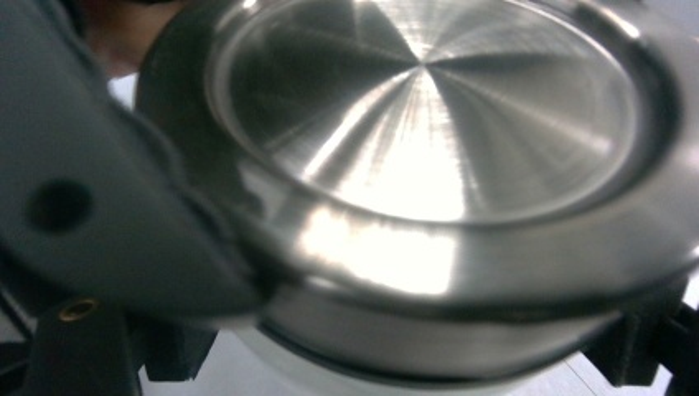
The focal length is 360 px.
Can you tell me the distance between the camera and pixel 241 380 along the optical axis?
6.81 inches

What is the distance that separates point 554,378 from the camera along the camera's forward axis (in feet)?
0.54

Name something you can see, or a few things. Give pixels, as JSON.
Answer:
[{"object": "lid", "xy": [429, 116]}]

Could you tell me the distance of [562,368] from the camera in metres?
0.17
